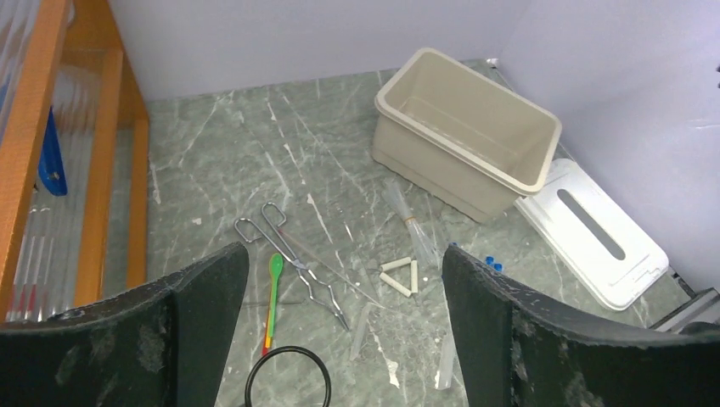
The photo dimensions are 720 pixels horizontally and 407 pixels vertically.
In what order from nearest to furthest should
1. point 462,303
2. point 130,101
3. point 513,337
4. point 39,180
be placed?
point 513,337 → point 462,303 → point 39,180 → point 130,101

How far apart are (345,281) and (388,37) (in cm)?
53.0

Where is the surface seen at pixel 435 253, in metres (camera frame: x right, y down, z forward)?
(0.129, 0.080, 0.614)

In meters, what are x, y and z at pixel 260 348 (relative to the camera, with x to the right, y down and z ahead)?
(-0.130, 0.187, 0.479)

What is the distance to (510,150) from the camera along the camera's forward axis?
2.383 feet

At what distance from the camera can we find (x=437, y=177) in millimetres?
618

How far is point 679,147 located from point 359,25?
0.654m

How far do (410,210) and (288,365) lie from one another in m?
0.321

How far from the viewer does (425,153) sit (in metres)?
0.587

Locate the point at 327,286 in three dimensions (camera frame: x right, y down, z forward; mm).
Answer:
(-47, 118, 538)

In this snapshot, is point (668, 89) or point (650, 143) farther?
point (650, 143)

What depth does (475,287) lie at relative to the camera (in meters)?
0.106

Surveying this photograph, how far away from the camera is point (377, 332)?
1.713 feet

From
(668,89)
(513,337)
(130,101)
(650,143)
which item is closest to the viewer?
(513,337)

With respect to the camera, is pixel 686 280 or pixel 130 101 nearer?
pixel 130 101

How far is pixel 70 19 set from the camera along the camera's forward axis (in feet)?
1.437

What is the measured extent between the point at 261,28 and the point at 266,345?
20.43 inches

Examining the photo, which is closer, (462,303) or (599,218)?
(462,303)

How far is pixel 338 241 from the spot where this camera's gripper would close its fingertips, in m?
0.440

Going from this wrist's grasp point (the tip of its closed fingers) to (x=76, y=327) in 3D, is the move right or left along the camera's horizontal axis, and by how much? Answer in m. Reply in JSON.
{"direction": "left", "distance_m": 0.042}

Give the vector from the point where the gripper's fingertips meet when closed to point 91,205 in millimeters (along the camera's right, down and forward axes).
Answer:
(-265, -18, 218)

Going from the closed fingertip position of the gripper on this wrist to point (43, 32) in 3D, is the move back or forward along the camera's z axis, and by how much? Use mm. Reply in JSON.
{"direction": "forward", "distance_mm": 146}

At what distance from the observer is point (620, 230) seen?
28.09 inches

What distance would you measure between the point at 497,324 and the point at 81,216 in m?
0.423

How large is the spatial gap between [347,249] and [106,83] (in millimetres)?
396

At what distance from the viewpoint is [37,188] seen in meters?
0.351

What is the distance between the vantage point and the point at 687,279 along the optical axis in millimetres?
731
